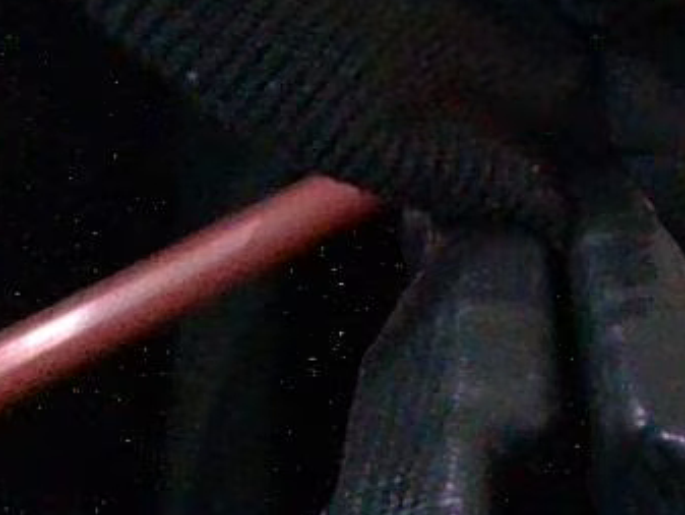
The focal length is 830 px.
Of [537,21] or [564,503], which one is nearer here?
[564,503]

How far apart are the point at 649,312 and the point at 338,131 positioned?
2.9 centimetres

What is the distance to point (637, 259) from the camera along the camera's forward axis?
0.229ft

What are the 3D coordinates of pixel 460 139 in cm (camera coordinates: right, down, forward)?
(1.1, -1.1, 7.3)

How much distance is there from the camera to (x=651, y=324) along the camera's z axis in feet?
0.206

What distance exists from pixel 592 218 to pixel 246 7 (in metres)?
0.037

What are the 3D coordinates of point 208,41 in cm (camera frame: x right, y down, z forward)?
(-1.0, -1.6, 6.3)

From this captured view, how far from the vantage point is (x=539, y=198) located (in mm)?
76

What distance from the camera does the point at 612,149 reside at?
92 mm

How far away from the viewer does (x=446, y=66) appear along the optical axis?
7.3 cm

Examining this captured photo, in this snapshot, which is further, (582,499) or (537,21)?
(537,21)

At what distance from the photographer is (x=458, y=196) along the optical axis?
7.3cm

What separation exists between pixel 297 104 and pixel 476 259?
0.065 ft

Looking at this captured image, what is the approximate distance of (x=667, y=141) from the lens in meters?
0.093

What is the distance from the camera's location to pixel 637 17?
84 mm

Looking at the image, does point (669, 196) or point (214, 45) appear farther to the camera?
point (669, 196)

